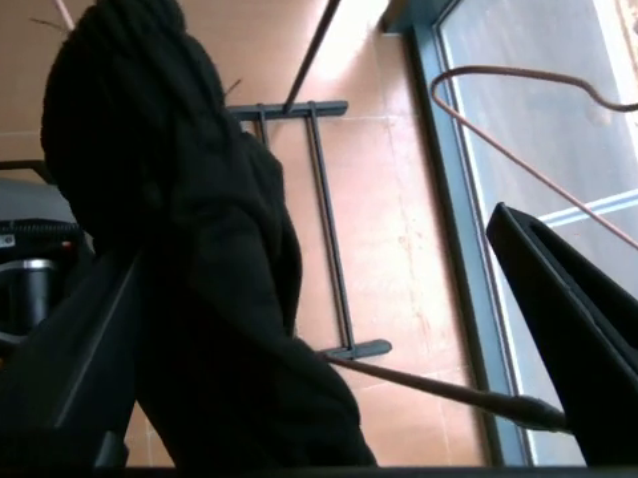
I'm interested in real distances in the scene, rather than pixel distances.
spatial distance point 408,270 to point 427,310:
0.12 metres.
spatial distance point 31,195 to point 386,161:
0.91 metres.
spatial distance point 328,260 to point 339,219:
0.12 metres.
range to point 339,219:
1.20 metres.
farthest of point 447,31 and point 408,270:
Point 447,31.
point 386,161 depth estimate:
1.26 metres.
